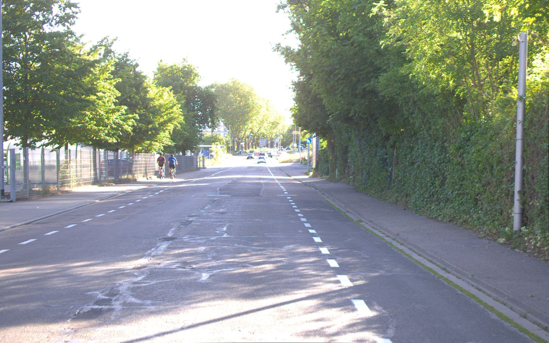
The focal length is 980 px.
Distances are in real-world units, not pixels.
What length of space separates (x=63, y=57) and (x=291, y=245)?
20605 millimetres

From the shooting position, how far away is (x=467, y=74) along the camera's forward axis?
65.4 ft

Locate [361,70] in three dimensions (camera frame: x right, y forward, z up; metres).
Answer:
(2.52, 27.80, 2.76)

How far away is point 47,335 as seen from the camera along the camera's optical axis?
324 inches

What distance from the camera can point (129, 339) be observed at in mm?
8016

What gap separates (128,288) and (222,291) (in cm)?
110

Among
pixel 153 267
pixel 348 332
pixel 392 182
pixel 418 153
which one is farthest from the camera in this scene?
pixel 392 182

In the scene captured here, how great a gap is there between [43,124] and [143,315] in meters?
27.0

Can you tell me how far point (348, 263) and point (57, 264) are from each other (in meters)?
4.05

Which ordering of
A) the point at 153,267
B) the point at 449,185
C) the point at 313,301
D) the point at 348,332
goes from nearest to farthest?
the point at 348,332
the point at 313,301
the point at 153,267
the point at 449,185

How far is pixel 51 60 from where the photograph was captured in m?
35.2

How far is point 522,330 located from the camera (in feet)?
28.6

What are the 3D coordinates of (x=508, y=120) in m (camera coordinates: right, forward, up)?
(4.41, 18.32, 0.88)

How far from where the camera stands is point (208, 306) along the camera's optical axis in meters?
9.68

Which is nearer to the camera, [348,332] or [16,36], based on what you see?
[348,332]

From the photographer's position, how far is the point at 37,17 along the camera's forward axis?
34.8m

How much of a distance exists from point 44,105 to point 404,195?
547 inches

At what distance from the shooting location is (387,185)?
35391mm

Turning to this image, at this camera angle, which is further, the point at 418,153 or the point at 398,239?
the point at 418,153

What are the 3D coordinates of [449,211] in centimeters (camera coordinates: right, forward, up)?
(407, 2255, -99)

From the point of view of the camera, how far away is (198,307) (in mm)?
9554

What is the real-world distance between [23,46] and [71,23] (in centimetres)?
277

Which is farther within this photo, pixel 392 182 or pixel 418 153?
pixel 392 182
